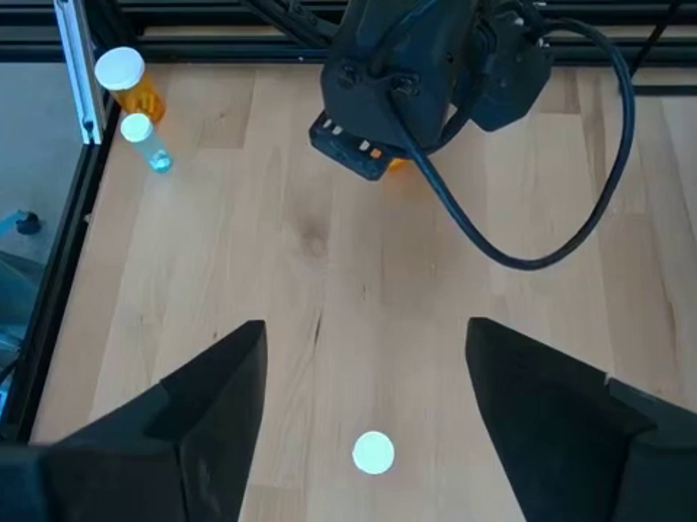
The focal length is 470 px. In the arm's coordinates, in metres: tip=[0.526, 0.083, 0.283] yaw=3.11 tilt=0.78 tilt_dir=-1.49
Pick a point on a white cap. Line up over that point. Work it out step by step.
White cap: pixel (121, 66)
Spot straight below the gripper: (382, 428)
Gap right in the picture ≈ -0.229 m
Gap up in the picture ≈ 0.312 m
Picture right, in the arm's axes = (cos(yaw), sin(yaw)) = (cos(3.11), sin(3.11)) = (-1.000, 0.032)
Picture up, in the arm's axes = (-sin(yaw), cos(yaw)) = (-0.032, -1.000)
Move = gap right · picture right + gap up · picture up = -0.229 · (-1.000, 0.032) + 0.312 · (-0.032, -1.000) = (0.219, -0.319) m
Goal = tip + move = (0.526, 0.083) + (0.219, -0.319) = (0.745, -0.236) m
Length of the move = √(0.219² + (-0.319)²) = 0.387 m
Lined up already (within 0.02 m)? 0.387 ≥ 0.02, so no
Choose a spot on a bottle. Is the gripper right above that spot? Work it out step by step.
Bottle: pixel (137, 133)
Spot straight below the gripper: (382, 428)
Gap right in the picture ≈ -0.207 m
Gap up in the picture ≈ 0.243 m
Picture right, in the arm's axes = (cos(yaw), sin(yaw)) = (cos(3.11), sin(3.11)) = (-1.000, 0.032)
Picture up, in the arm's axes = (-sin(yaw), cos(yaw)) = (-0.032, -1.000)
Move = gap right · picture right + gap up · picture up = -0.207 · (-1.000, 0.032) + 0.243 · (-0.032, -1.000) = (0.199, -0.250) m
Goal = tip + move = (0.526, 0.083) + (0.199, -0.250) = (0.725, -0.167) m
Length of the move = √(0.199² + (-0.250)²) = 0.320 m
Lined up (within 0.02 m)? 0.320 ≥ 0.02, so no
